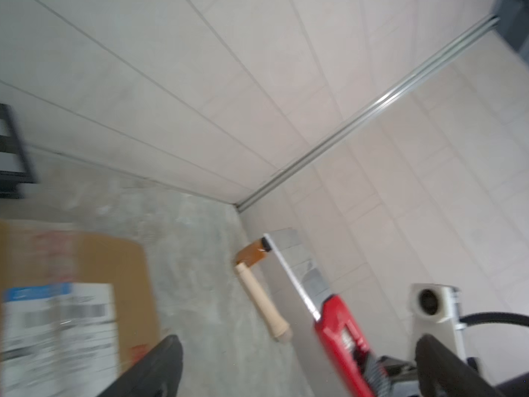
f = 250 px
If the label seen at 58,349 were shoved to the left across the picture, would it head toward the middle or the edge? Answer: the edge
Which side of the image has the label seen at 58,349 in it, left or right? Answer: left
